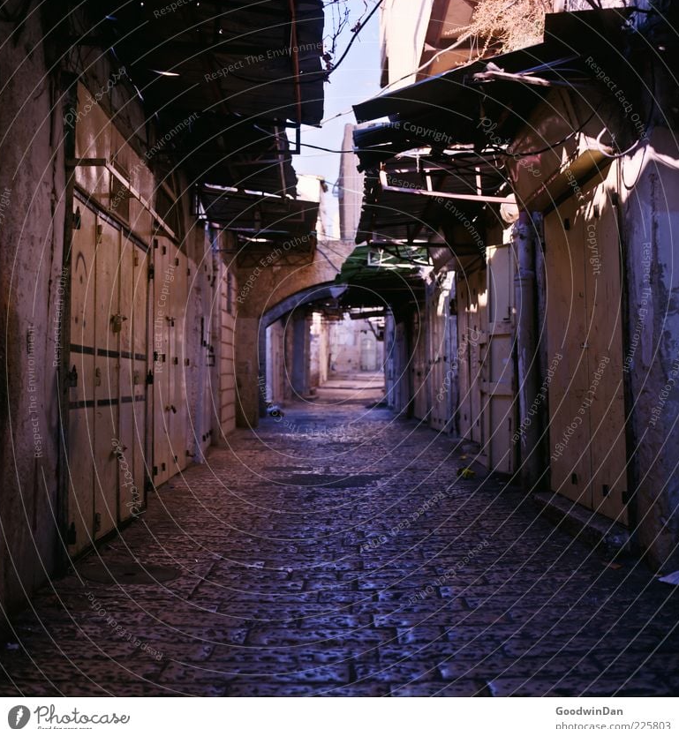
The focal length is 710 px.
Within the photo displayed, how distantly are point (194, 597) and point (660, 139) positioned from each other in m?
4.46

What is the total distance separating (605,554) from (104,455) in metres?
4.22

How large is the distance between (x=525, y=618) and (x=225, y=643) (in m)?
1.72

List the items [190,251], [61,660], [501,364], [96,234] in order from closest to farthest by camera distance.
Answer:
1. [61,660]
2. [96,234]
3. [501,364]
4. [190,251]

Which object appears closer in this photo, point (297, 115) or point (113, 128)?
point (113, 128)

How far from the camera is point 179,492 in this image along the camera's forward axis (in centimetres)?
850

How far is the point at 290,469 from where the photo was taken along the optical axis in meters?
10.6

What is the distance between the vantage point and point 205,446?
491 inches

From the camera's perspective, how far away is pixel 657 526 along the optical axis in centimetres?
494

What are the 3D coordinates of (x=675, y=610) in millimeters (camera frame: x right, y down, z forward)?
(1982, 1449, 4169)

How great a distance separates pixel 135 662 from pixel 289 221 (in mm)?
12162

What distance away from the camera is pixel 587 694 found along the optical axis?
304 centimetres

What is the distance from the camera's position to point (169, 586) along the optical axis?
4.81m

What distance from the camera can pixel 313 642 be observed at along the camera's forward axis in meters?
3.79

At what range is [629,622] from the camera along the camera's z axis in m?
3.99

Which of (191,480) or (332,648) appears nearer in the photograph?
(332,648)

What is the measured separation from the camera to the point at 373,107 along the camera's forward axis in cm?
679

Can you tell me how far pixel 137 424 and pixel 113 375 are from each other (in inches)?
43.6

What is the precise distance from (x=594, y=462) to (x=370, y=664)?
143 inches

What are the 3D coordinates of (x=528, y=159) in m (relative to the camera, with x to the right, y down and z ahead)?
(2.05, -2.22, 7.68)

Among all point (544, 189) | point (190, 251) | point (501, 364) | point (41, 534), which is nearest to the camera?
point (41, 534)

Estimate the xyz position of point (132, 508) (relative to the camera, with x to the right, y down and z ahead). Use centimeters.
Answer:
(-204, 142, 695)

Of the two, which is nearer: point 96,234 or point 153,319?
point 96,234
